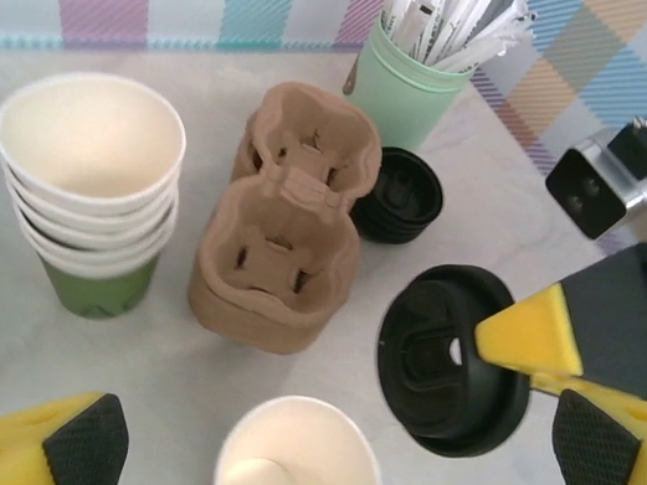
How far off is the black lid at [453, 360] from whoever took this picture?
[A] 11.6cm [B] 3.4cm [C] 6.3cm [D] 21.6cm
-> D
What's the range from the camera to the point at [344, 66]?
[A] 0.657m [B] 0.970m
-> A
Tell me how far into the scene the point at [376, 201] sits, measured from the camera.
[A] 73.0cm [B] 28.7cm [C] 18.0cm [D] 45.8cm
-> D
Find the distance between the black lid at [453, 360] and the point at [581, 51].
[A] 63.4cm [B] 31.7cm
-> A
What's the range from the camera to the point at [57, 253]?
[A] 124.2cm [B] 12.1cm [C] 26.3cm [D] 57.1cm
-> C
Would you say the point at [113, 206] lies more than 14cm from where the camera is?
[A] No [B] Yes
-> B
